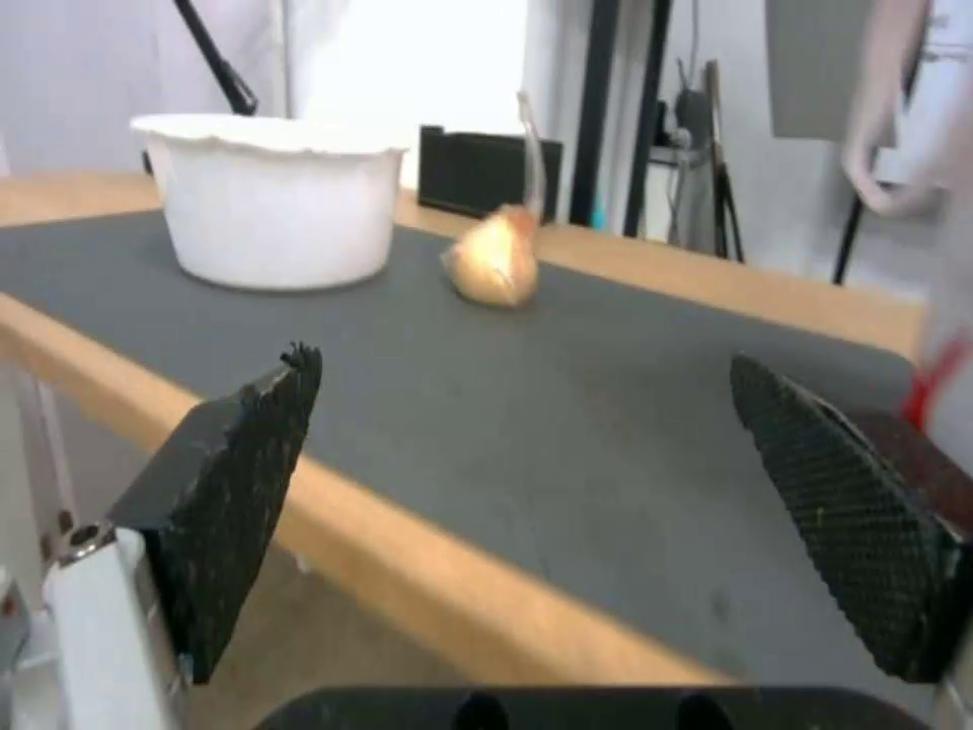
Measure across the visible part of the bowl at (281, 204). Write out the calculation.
Physical span ≈ 19.4 cm
Opposite edges: (160, 196), (394, 212)
Span in the image = √((394 - 160)² + (212 - 196)²) = 235 px
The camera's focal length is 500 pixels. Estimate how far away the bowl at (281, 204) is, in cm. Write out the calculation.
Distance from the camera = focal length × physical span / span in the image = 500 × 19.4 / 235 = 41.3 cm
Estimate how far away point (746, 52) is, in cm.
243.0
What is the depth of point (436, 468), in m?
0.260
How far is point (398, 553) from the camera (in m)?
0.220
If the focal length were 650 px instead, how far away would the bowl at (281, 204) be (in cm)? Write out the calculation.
Distance from the camera = focal length × physical span / span in the image = 650 × 19.4 / 235 = 53.7 cm
